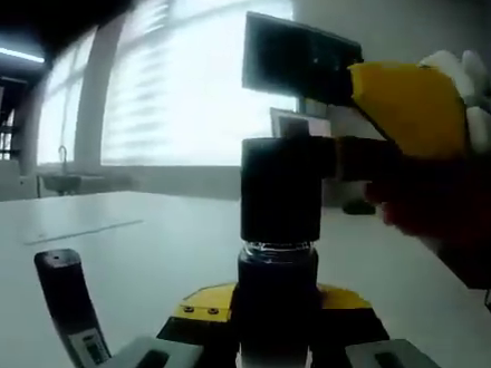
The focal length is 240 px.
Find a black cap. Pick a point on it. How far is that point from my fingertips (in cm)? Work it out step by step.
Where the fingertips would meet: at (260, 273), depth: about 12.4 cm
Black cap: at (282, 173), depth: about 8.3 cm
Ahead = object depth - fingertip depth = 8.3 - 12.4 = -4.1 cm
Right of the fingertips: about 0.9 cm
Down from the fingertips: about -5.4 cm
Total distance = sqrt(ahead^2 + right^2 + down^2) = sqrt((-4.1)^2 + 0.9^2 + (-5.4)^2) = 6.8 cm
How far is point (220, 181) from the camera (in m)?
1.430
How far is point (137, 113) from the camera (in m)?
1.656
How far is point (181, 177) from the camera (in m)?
1.521
